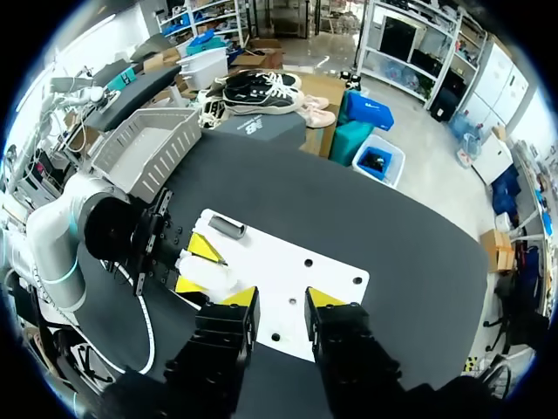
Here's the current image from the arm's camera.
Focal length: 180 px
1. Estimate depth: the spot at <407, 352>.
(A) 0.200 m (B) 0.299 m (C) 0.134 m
(A)
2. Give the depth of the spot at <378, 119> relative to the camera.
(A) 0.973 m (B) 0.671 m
(A)
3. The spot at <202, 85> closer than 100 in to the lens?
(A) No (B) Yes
(B)
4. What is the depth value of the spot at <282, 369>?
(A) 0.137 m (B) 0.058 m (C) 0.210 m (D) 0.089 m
(C)
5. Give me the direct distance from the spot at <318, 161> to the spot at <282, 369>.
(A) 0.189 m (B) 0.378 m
(B)
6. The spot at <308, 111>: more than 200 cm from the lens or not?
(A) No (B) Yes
(A)
